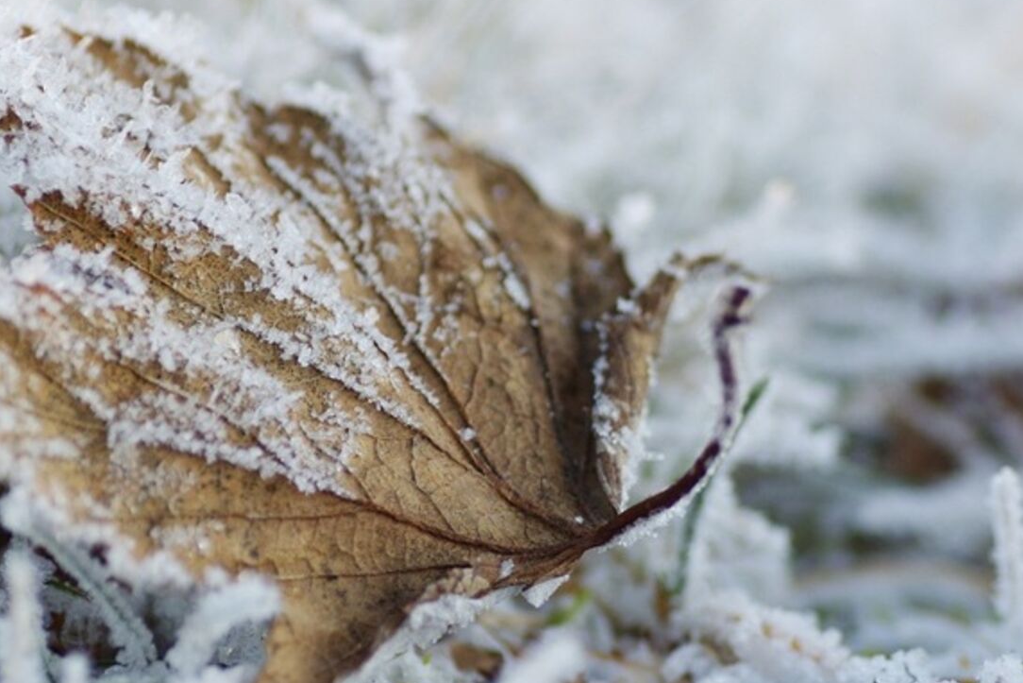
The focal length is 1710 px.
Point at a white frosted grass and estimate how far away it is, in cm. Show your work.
Position in the image: (1012, 560)
Opposite edges: (1004, 469), (1022, 650)
Apparent size = √((1022 − 1004)² + (650 − 469)²) = 182 px
Actual size ≈ 1.6 cm
Depth = focal length × actual size / apparent size = 1710 × 1.6 / 182 = 15.0 cm
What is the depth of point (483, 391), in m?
0.140
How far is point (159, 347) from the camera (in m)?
0.125
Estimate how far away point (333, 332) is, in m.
0.134
